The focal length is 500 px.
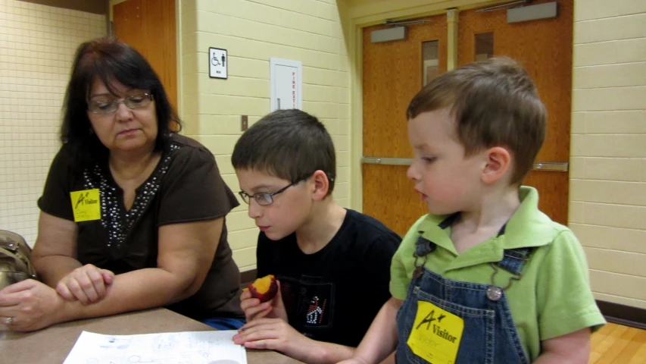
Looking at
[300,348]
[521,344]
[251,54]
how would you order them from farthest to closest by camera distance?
[251,54], [300,348], [521,344]

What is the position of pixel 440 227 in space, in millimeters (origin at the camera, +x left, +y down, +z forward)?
(-231, 89, 981)

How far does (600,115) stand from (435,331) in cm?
263

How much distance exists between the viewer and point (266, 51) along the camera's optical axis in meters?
3.82

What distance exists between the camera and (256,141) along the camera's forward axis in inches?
46.0

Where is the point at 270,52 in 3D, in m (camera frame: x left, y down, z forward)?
(0.40, -1.00, 3.85)

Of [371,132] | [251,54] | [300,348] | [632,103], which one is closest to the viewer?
[300,348]

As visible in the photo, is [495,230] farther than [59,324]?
No

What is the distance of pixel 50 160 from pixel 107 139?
2664 millimetres

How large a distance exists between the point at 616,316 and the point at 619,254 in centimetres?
38

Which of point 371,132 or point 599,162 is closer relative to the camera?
point 599,162

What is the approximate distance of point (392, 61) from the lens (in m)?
4.27

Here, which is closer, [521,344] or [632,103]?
[521,344]

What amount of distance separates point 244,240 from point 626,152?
8.50 feet

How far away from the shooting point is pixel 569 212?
10.4 ft

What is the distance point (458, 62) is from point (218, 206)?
9.82 ft

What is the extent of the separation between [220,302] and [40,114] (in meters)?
2.88

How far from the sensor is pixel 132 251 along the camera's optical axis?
1.35 metres

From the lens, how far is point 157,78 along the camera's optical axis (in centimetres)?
147

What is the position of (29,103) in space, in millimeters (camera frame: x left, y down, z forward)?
(2064, -552, 3512)

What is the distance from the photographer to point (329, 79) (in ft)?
14.3

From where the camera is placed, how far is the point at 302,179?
1168 mm

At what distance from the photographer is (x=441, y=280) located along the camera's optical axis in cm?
91
